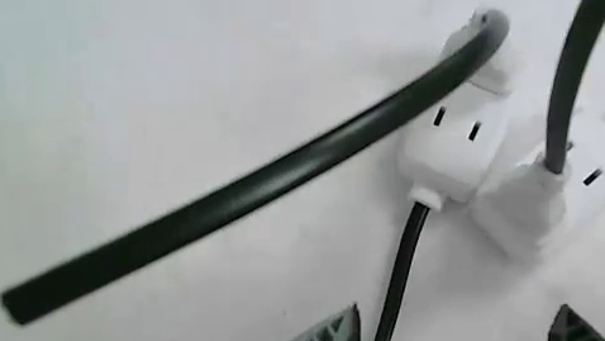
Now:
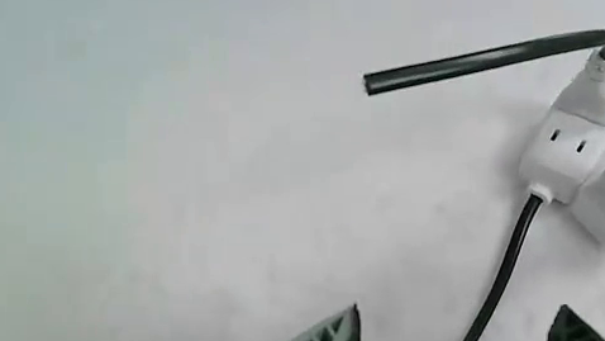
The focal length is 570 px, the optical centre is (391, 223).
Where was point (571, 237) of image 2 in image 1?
[471, 250]
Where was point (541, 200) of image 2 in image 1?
[428, 209]
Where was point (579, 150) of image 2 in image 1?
[471, 137]
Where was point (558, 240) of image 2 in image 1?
[456, 256]
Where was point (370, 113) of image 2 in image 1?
[196, 89]
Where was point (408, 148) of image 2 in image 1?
[253, 141]
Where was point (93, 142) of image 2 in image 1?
out of view
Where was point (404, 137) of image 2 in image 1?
[246, 123]
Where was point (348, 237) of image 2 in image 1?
[184, 287]
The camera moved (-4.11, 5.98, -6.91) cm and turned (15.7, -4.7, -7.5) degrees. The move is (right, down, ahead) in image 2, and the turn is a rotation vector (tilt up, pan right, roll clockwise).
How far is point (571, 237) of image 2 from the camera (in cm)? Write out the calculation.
Same point in image 1: (471, 250)
Lens distortion: small
Without the rotation = (471, 250) rotated by (-15.7, 4.7, 7.5) degrees = (510, 429)
Shift in y = 429 - 237 = 192 px
Pixels from centre = 429 - 223 = 206 px
Depth = (focal length × move down - pixels from centre × move ahead) / shift = (570 × 5.98 - 206 × (-6.91)) / 192 = (3408.6 - (-1423.46)) / 192 = 4832.06 / 192 = 25.2 cm
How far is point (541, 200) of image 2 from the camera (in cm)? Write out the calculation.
Same point in image 1: (428, 209)
Lens distortion: small
Without the rotation = (428, 209) rotated by (-15.7, 4.7, 7.5) degrees = (469, 377)
Shift in y = 377 - 200 = 177 px
Pixels from centre = 377 - 223 = 154 px
Depth = (focal length × move down - pixels from centre × move ahead) / shift = (570 × 5.98 - 154 × (-6.91)) / 177 = (3408.6 - (-1064.14)) / 177 = 4472.74 / 177 = 25.3 cm
